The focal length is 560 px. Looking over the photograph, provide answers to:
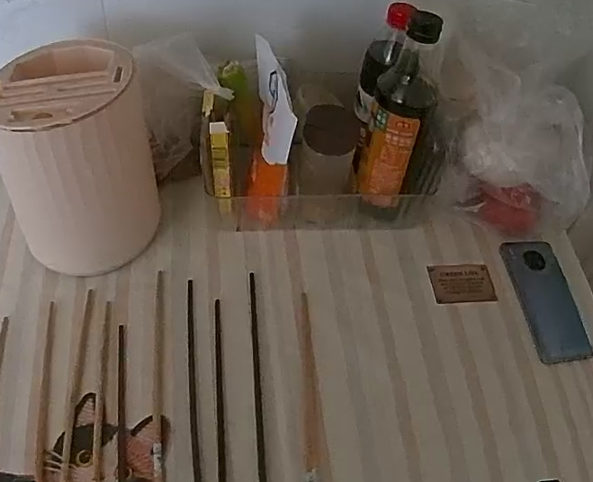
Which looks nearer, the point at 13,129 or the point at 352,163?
the point at 13,129

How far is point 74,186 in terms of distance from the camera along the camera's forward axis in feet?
1.474

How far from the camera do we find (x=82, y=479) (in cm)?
41.6

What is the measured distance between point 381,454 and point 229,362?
0.163m

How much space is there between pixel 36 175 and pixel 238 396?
0.265 metres

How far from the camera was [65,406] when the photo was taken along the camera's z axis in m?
0.457

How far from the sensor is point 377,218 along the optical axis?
2.009 feet

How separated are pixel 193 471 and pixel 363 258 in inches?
11.25

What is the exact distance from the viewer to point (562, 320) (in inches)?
22.26

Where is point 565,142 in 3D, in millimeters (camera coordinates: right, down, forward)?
(279, -111, 526)

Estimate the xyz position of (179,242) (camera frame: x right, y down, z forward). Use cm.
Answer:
(-12.4, 0.0, 58.4)

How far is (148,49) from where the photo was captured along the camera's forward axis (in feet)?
1.693

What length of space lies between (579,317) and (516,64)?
0.293m

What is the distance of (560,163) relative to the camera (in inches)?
20.60

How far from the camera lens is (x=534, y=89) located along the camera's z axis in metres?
0.537

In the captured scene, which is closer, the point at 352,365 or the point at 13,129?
the point at 13,129

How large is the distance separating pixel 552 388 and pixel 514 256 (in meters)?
0.164

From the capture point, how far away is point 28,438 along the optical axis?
0.433 meters

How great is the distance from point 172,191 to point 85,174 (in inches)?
7.32

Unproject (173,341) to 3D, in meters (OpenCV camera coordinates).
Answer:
(-0.117, 0.094, 0.510)
